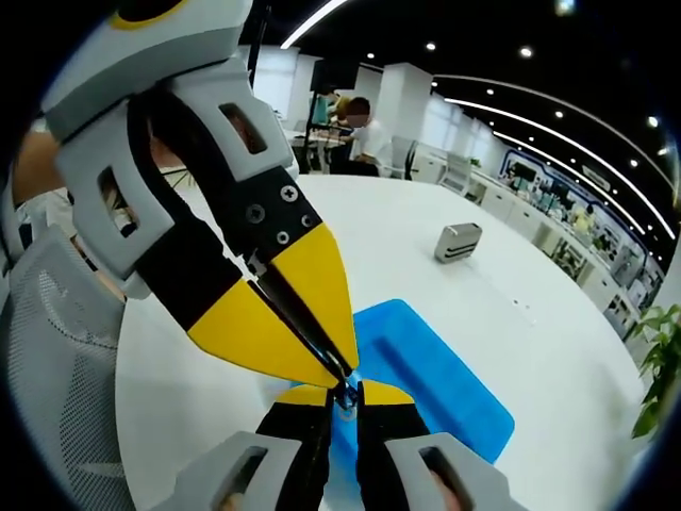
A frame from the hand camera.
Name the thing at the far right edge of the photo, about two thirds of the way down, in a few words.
A green leafy plant
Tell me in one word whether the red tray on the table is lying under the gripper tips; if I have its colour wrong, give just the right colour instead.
Blue
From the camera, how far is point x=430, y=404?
0.176m
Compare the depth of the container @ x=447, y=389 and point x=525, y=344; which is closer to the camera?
the container @ x=447, y=389
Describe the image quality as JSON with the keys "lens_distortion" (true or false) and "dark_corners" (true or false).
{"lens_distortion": true, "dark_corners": true}
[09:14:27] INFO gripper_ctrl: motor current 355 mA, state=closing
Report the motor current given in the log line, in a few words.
355 mA
